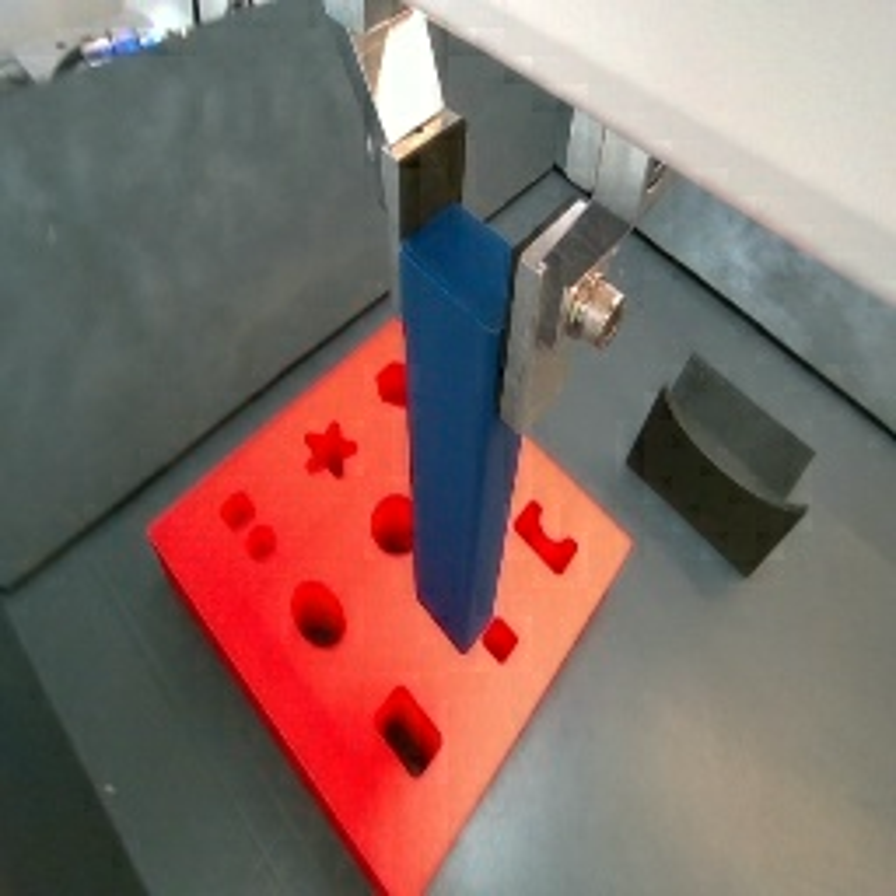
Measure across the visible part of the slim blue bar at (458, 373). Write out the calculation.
Real span ≈ 13.9 cm
Edges: (452, 208), (469, 645)
Apparent span = sqrt((469 - 452)^2 + (645 - 208)^2) = 437 px
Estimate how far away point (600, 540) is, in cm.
37.9
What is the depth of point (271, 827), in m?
0.318
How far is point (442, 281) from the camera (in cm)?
13.0
